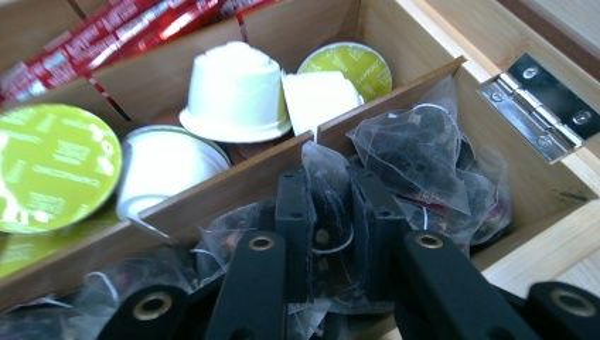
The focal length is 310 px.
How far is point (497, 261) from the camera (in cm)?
9.3
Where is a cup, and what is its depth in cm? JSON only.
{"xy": [234, 112], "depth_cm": 12.8}
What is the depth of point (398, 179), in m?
0.114
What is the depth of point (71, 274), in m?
0.104
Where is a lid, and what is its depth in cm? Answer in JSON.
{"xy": [58, 143], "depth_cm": 11.9}
